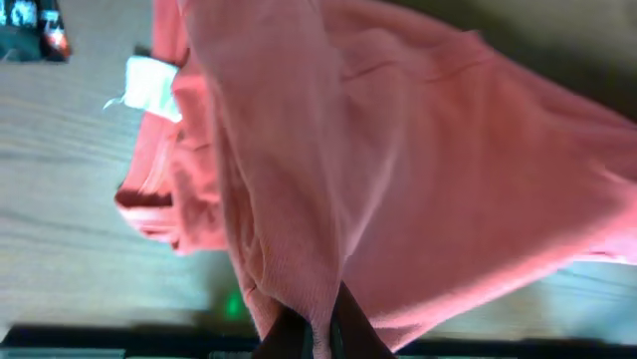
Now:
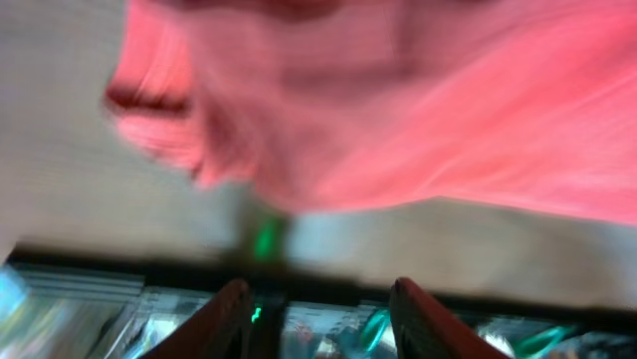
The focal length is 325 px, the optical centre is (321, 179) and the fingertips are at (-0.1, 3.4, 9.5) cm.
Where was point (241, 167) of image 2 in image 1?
[209, 238]
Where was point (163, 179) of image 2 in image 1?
[151, 251]
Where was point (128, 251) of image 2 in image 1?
[116, 320]
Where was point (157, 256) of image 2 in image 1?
[140, 322]
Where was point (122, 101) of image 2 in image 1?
[126, 201]
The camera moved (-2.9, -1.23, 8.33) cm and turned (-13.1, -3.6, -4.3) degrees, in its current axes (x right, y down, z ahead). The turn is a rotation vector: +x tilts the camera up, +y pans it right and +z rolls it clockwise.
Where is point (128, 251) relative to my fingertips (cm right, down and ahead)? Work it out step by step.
In image 1: (116, 320)
Lens distortion: small
Without the rotation = (116, 320) rotated by (13.1, 3.6, 4.3) degrees = (149, 222)
Disparity in y = 222 - 251 = -29 px
Pixels from centre = 222 - 179 = 43 px
Depth = (focal length * move down - pixels from centre * move ahead) / disparity = (325 * (-1.23) - 43 * 8.33) / (-29) = (-399.75 - 358.19) / (-29) = -757.94 / (-29) = 26.1 cm
Right of the camera ~ -15.7 cm
Down from the camera ~ 5.8 cm
Offset = (right, down, depth) - fingertips = (-15.7, 5.8, 26.1) - (-0.1, 3.4, 9.5) = (-15.6, 2.4, 16.6) cm
Between the fingers? no
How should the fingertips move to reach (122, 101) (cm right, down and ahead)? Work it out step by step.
In image 1: (126, 201)
Lens distortion: small
Without the rotation = (126, 201) rotated by (13.1, 3.6, 4.3) degrees = (152, 113)
Disparity in x = 152 - 122 = 30 px
Pixels from centre = 152 - 321 = -169 px
Depth = (focal length * move right - pixels from centre * move ahead) / disparity = (325 * (-2.9) - (-169) * 8.33) / 30 = (-942.5 - (-1407.77)) / 30 = 465.27 / 30 = 15.5 cm
Right of the camera ~ -9.6 cm
Down from the camera ~ -3.8 cm
Offset = (right, down, depth) - fingertips = (-9.6, -3.8, 15.5) - (-0.1, 3.4, 9.5) = (-9.5, -7.2, 6.0) cm
Between the fingers? no
